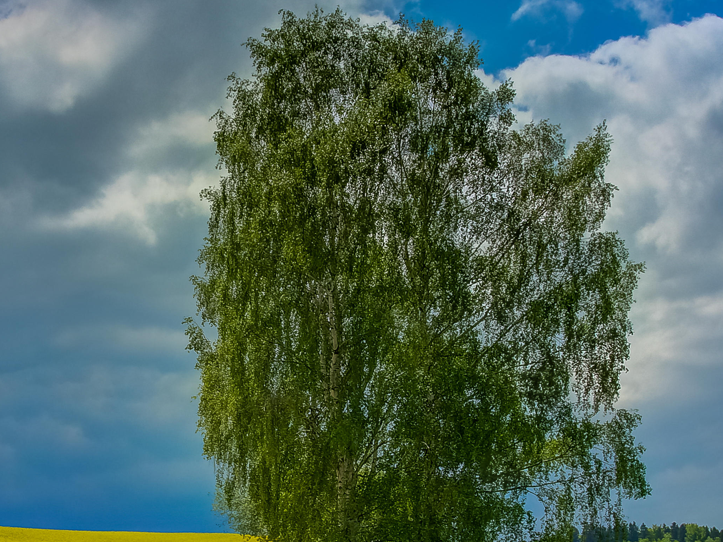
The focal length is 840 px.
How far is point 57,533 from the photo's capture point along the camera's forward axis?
6503 centimetres

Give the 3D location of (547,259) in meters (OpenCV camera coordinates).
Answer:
(4.82, -0.22, 24.75)

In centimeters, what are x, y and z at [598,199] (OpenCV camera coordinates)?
(614, -184, 2502)

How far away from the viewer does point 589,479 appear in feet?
76.3

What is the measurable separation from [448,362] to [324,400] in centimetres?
369

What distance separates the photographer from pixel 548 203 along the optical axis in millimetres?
25153

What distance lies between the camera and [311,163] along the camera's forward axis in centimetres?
2487

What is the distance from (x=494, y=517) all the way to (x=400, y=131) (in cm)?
1109

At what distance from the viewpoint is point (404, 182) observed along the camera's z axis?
25371 millimetres

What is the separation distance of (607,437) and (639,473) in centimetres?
115

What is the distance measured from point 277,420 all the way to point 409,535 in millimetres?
4799

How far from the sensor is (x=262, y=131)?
87.8ft

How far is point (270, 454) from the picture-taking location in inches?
940

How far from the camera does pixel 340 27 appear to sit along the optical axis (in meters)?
27.2

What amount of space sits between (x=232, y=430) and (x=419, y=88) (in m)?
11.6

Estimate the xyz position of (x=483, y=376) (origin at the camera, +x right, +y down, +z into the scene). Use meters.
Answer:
(3.04, 2.84, 23.33)

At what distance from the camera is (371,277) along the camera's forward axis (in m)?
24.1

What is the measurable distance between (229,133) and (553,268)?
10491mm
